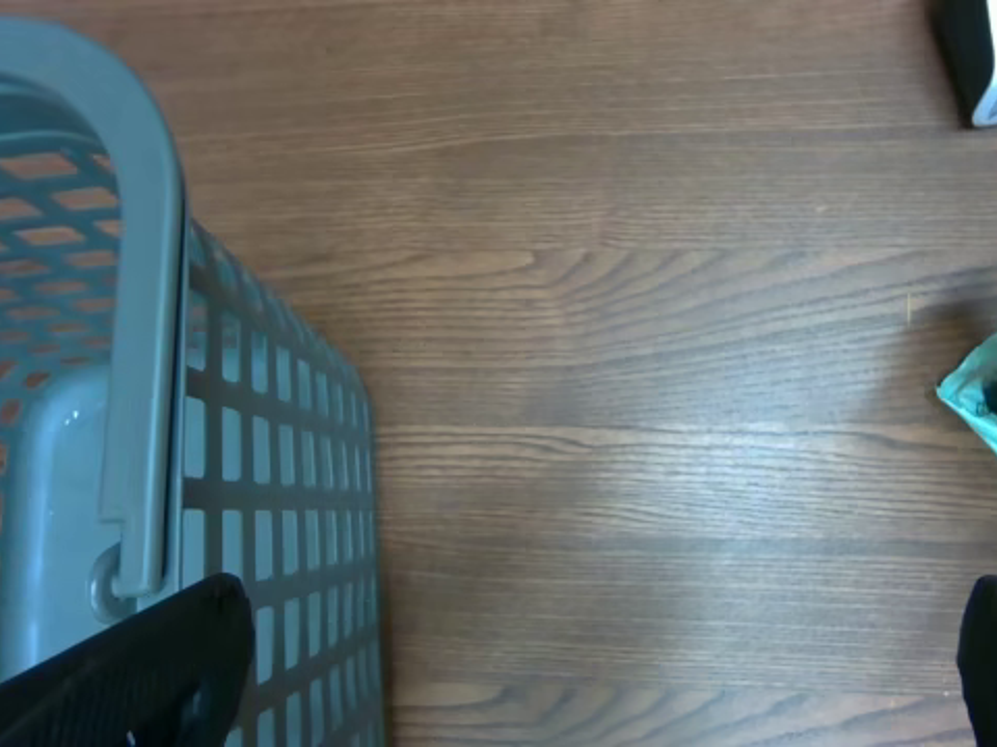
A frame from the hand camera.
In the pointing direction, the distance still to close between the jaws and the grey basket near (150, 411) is 3.0 in.
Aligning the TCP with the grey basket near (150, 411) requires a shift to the left.
